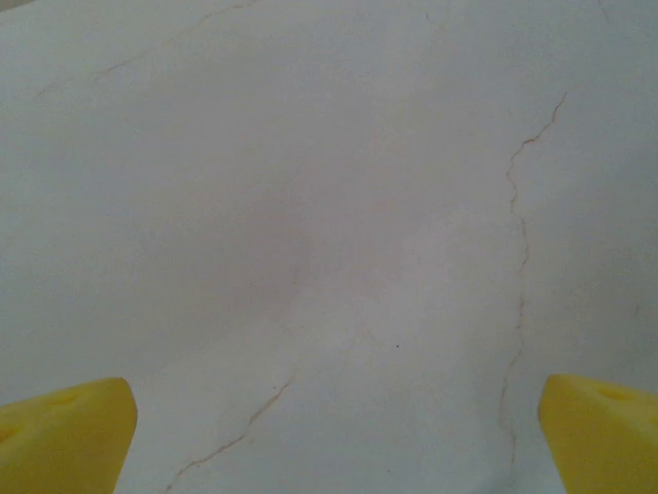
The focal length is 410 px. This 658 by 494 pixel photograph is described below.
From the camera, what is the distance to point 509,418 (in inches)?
7.46

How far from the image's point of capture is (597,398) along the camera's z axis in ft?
0.26

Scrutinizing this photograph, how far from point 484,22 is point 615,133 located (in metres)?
0.11

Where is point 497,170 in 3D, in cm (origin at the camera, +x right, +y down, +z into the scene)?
(9.5, -4.3, 22.8)

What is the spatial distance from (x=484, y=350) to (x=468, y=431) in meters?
0.04

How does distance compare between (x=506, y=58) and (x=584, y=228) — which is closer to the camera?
(x=584, y=228)

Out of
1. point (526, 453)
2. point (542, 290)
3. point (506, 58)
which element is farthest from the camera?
point (506, 58)

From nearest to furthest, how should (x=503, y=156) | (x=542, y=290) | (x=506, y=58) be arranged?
(x=542, y=290) → (x=503, y=156) → (x=506, y=58)

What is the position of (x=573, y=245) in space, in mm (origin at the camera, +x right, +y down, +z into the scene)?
(131, 0, 216)

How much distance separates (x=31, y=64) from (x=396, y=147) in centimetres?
22.1

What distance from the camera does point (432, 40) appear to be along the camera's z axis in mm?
253

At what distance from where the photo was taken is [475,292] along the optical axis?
0.21 m

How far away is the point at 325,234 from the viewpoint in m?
0.21

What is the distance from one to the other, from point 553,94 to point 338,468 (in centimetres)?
24.3

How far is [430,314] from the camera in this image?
203mm

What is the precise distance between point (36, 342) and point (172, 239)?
0.08 metres

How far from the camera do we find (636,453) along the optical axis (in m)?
0.07

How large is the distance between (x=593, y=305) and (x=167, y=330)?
0.22 metres

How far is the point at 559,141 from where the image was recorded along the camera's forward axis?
235 mm

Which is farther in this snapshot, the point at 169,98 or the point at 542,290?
the point at 169,98

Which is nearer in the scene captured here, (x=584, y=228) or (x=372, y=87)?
(x=584, y=228)

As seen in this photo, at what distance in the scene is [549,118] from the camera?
0.24 meters

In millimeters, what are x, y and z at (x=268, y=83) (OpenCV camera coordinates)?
(-36, -96, 240)
